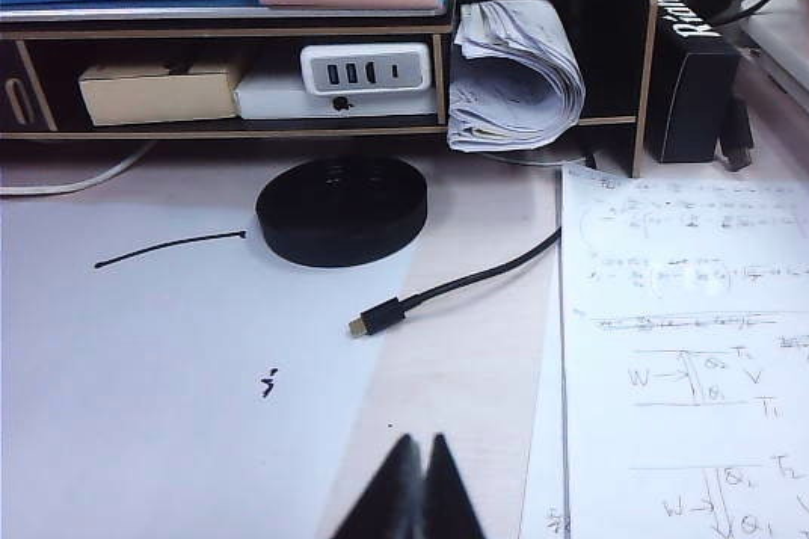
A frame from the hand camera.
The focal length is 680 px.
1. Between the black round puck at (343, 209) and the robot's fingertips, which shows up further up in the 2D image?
The black round puck at (343, 209) is further up in the 2D image.
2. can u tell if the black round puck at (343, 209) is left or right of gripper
Easy: left.
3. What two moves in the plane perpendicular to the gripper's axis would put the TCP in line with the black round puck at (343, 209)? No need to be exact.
The gripper should go 8 cm to the left and 15 cm down.
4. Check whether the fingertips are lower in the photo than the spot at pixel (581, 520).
No.
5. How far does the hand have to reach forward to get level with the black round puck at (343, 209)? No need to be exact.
Roughly 27 cm.
